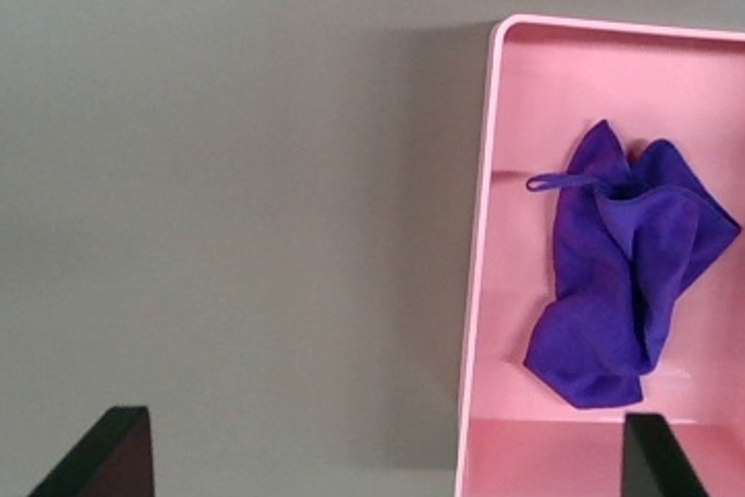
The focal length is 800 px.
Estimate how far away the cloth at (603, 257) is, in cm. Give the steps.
Real size ≈ 19.2 cm
Opposite edges: (535, 374), (670, 145)
Size in the image = √((670 − 535)² + (374 − 145)²) = 266 px
Depth = focal length × real size / size in the image = 800 × 19.2 / 266 = 57.7 cm
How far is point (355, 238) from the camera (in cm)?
57.1
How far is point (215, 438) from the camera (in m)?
0.596
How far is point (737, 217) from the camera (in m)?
0.588
